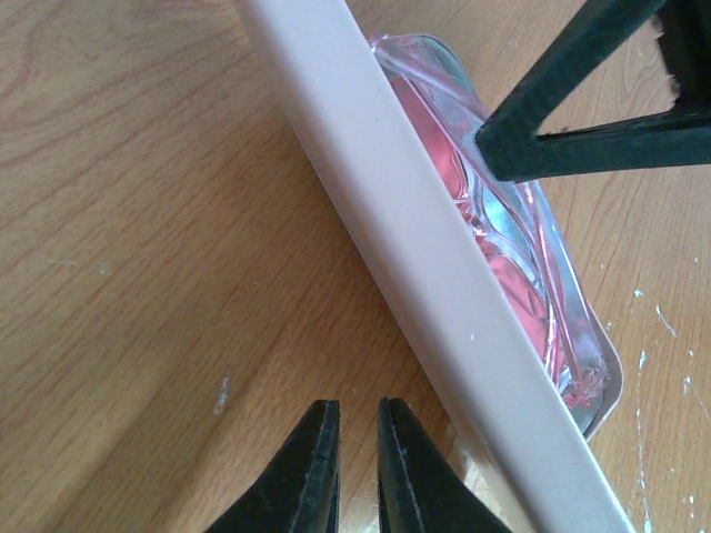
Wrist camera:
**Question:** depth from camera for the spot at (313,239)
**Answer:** Approximately 14.1 cm

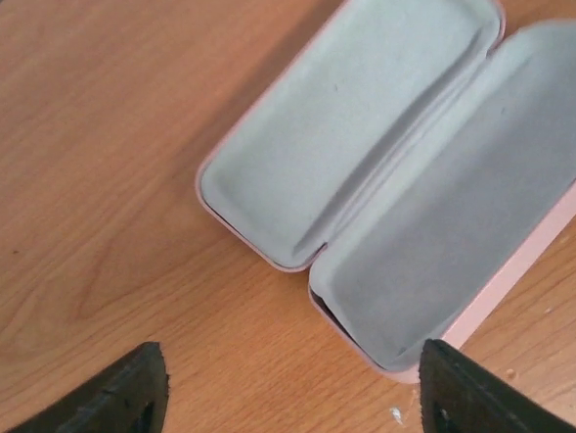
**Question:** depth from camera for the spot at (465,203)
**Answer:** Approximately 18.7 cm

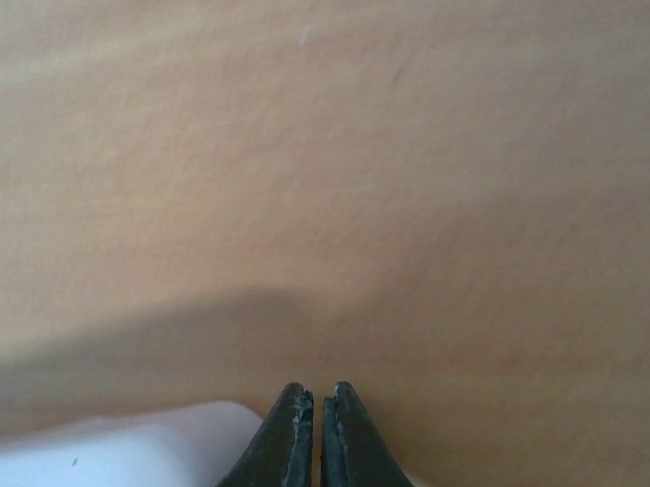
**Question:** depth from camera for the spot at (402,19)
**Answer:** Approximately 9.8 cm

